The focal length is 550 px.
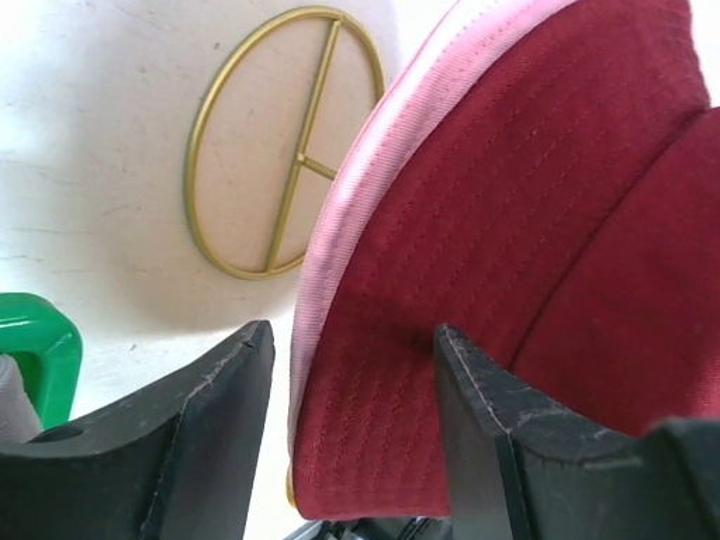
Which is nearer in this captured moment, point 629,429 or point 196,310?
point 629,429

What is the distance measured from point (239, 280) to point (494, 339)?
0.19 meters

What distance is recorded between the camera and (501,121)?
0.467 ft

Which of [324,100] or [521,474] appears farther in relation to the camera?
[324,100]

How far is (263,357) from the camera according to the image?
0.450 feet

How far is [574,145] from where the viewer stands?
0.15 metres

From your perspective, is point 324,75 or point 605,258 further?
point 324,75

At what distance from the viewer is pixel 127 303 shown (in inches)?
9.59

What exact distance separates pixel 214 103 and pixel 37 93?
72mm

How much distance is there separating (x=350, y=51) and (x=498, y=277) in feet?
0.64

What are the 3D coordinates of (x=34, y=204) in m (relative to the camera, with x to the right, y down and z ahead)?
(-0.112, -0.022, 0.190)

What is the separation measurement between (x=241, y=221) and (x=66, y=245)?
90 mm

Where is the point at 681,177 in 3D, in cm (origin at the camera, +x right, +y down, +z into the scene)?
(8.7, -2.5, 14.7)

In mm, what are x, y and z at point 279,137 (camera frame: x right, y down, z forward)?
(-40, -66, 276)

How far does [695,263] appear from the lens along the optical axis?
0.445 feet

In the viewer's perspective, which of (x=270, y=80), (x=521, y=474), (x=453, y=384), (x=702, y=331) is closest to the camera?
(x=521, y=474)

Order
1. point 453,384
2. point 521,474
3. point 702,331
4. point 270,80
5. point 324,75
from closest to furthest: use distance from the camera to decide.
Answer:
point 521,474
point 453,384
point 702,331
point 270,80
point 324,75

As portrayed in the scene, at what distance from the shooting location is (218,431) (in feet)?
0.33

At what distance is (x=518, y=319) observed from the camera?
144 millimetres

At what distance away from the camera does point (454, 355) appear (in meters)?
0.12

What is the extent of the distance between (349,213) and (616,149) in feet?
0.25

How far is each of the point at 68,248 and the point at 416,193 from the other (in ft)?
0.46

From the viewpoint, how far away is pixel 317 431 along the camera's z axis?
157 millimetres
